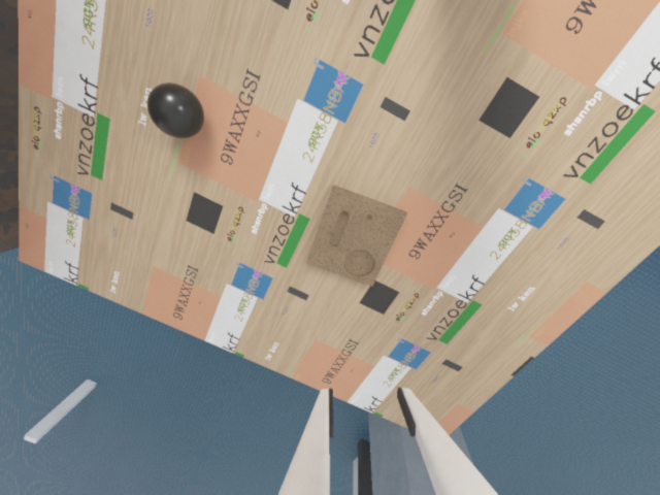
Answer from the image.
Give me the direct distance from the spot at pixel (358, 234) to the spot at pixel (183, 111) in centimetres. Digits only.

24

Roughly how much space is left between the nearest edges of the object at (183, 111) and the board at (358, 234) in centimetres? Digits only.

17

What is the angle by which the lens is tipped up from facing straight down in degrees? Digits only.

23

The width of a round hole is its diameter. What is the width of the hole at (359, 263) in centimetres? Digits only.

4

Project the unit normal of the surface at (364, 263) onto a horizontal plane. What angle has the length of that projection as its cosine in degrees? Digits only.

90

